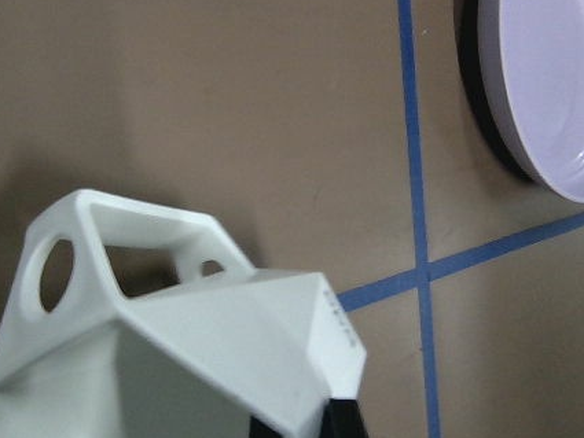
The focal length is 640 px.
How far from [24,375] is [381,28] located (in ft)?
0.717

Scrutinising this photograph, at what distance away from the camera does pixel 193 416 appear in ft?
0.608

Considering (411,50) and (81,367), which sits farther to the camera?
(411,50)

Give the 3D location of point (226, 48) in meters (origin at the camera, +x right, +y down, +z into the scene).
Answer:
(-0.025, -0.066, 0.243)

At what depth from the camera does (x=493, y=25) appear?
325mm

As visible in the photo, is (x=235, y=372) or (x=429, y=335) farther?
(x=429, y=335)

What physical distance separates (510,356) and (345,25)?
0.226 meters

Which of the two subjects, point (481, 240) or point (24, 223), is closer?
point (24, 223)

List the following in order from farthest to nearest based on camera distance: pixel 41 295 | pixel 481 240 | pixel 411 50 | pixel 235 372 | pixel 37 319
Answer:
pixel 481 240 > pixel 411 50 > pixel 41 295 > pixel 37 319 > pixel 235 372

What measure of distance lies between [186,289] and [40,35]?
93 mm

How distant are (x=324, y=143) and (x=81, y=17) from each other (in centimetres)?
11.8

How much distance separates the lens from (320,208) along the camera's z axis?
0.921 feet

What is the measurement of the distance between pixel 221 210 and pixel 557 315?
27.7 cm

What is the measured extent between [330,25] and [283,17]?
0.090 feet

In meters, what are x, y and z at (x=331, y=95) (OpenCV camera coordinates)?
(0.018, -0.055, 0.282)

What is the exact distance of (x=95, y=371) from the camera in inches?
7.31

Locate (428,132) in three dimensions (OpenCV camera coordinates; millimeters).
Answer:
(69, -44, 328)

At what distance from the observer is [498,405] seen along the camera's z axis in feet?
1.258

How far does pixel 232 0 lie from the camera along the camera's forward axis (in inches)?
9.61

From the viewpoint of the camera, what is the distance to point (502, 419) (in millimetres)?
388

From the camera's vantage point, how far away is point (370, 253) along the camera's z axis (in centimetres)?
30.4

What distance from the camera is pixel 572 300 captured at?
440 millimetres

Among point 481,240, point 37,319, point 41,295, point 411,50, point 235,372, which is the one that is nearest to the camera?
point 235,372
